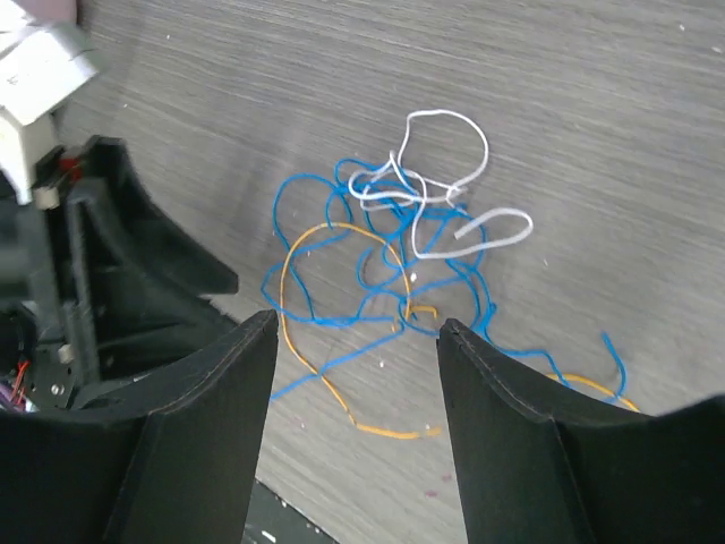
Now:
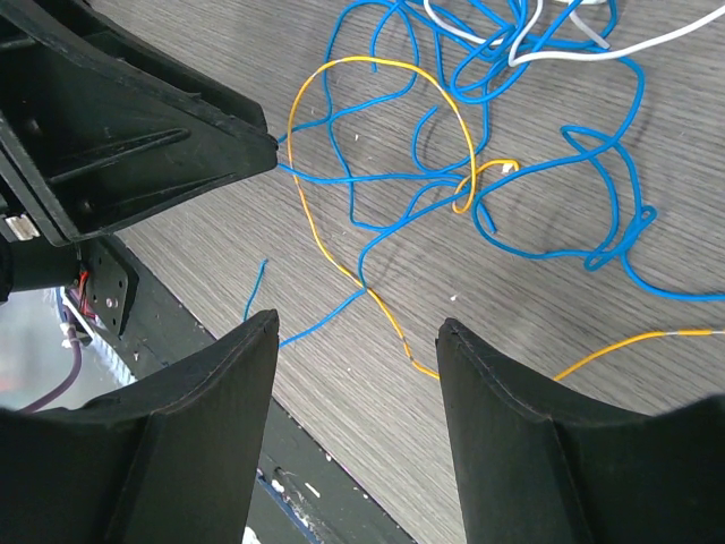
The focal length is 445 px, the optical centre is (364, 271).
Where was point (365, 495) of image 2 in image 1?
[316, 530]
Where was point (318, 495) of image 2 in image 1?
[274, 540]
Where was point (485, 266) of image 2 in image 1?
[402, 342]
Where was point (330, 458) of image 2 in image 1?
[285, 504]
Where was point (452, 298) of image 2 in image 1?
[381, 364]
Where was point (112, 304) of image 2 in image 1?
[58, 390]
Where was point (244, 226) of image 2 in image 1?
hidden
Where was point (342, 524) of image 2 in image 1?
out of view
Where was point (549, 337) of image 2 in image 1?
hidden
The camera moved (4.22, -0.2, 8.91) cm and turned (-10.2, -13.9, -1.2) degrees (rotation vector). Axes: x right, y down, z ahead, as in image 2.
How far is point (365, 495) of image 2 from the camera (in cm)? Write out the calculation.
Match in image 1: (316, 530)
Lens distortion: small
With the camera's turn undone = (316, 530) rotated by (10.2, 13.9, 1.2) degrees = (420, 433)
Disparity in y = 433 - 495 = -62 px
Pixels from centre = 433 - 271 = 162 px
Depth = (focal length * move down - pixels from centre * move ahead) / disparity = (445 * (-0.2) - 162 * 8.91) / (-62) = (-89 - 1443.42) / (-62) = -1532.42 / (-62) = 24.7 cm
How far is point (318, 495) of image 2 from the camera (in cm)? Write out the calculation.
Match in image 1: (274, 540)
Lens distortion: small
With the camera's turn undone = (274, 540) rotated by (10.2, 13.9, 1.2) degrees = (382, 437)
Disparity in x = 382 - 318 = 64 px
Pixels from centre = 382 - 364 = 18 px
Depth = (focal length * move right - pixels from centre * move ahead) / disparity = (445 * 4.22 - 18 * 8.91) / 64 = (1877.9 - 160.38) / 64 = 1717.52 / 64 = 26.8 cm
